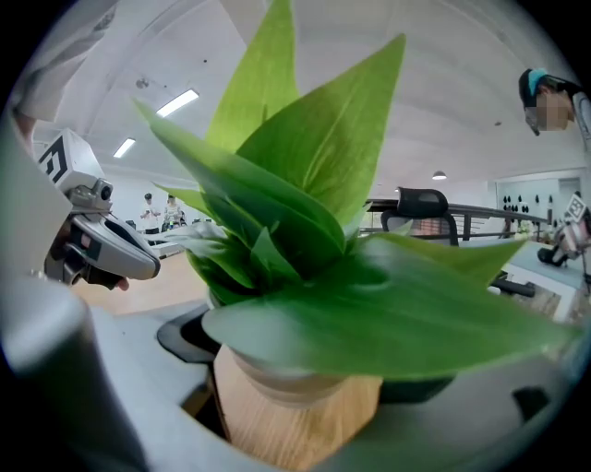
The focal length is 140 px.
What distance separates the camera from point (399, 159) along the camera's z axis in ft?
14.835

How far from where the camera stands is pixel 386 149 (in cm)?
409.2

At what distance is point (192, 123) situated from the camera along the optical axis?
2662mm

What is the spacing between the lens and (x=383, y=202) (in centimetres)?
74.6

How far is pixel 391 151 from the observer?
4130mm

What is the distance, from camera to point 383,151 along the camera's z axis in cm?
422.8

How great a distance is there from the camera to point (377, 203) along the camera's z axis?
2.468ft

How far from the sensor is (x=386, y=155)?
442.1 cm

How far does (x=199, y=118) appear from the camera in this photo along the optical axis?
2553 millimetres
